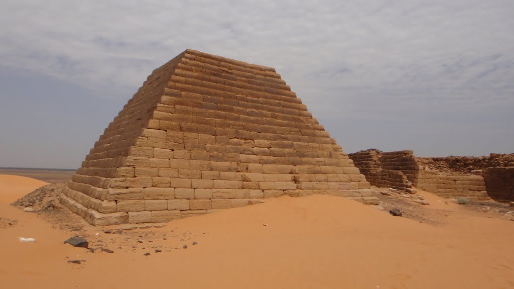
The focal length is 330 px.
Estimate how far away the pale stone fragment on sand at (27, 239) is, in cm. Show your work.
Opposite edges: (18, 239), (35, 240)
Actual span ≈ 26.8 cm
Span in the image = sqrt((35 - 18)^2 + (240 - 239)^2) = 17 px
Distance = focal length * actual span / span in the image = 330 * 26.8 / 17 = 520.2 cm
